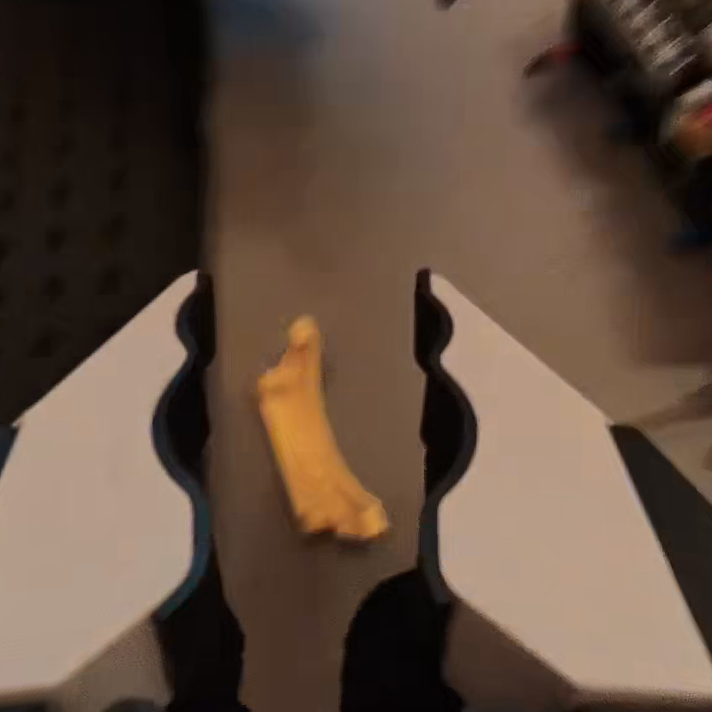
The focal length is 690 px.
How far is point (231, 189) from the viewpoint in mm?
268

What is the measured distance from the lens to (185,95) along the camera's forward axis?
0.274m

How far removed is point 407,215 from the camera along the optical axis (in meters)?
0.252

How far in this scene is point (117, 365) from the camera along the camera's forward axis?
104mm

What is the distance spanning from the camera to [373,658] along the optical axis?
0.199m

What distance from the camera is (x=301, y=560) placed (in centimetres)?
21.2

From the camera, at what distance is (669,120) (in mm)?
222

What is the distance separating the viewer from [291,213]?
26.0 centimetres
